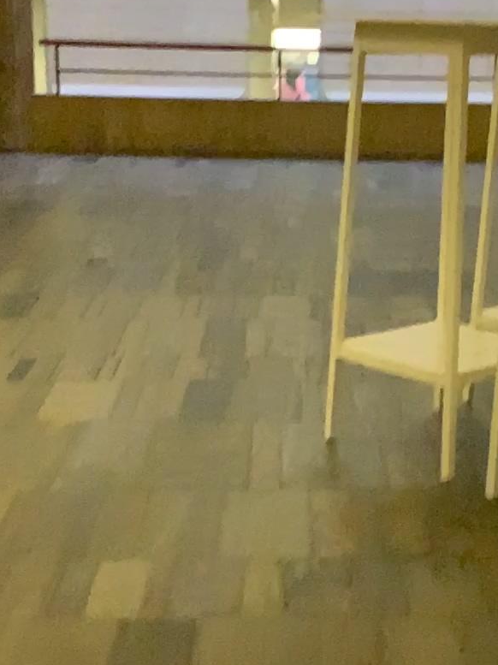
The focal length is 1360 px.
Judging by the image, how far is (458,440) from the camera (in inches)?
148

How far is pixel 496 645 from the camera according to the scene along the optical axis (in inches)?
101

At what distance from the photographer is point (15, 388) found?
4.21 meters

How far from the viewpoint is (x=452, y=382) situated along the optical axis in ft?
12.1

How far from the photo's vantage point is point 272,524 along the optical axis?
3163 millimetres

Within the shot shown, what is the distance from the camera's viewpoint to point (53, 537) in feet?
10.2
